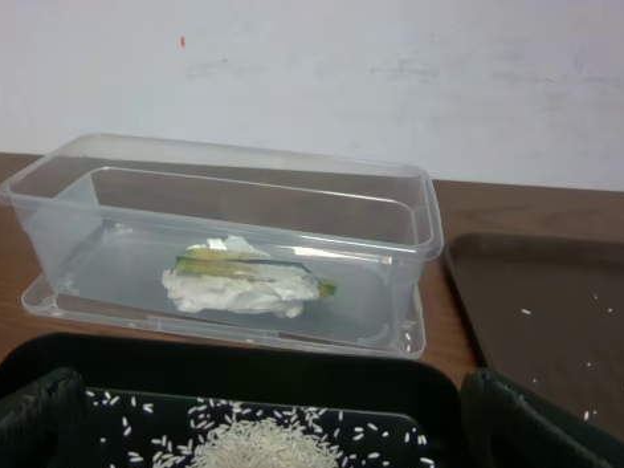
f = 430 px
* **finger-to-brown serving tray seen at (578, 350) gap:** 33.1 centimetres
